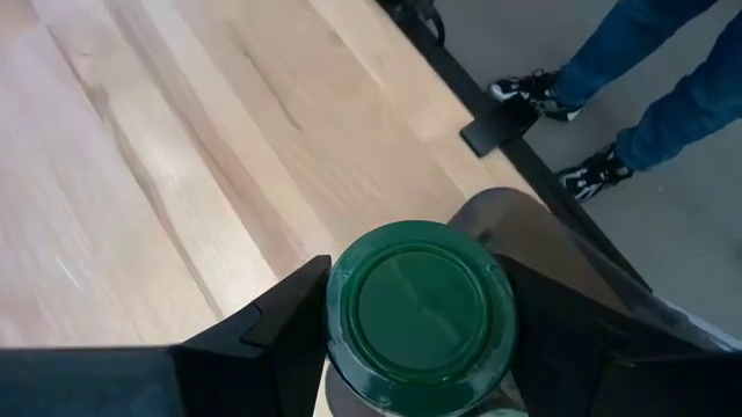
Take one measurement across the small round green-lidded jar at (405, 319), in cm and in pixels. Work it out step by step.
Physical size: about 4.1 cm
Edge pixels: (327, 319), (515, 319)
Apparent size = 515 - 327 = 188 px
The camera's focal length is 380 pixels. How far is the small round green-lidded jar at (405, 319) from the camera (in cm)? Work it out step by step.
Distance = focal length * physical size / apparent size = 380 * 4.1 / 188 = 8.3 cm
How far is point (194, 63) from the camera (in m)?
0.292
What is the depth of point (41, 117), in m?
0.279
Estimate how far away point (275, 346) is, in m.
0.061
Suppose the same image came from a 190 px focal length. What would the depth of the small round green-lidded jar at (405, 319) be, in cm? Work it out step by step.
Distance = focal length * physical size / apparent size = 190 * 4.1 / 188 = 4.1 cm
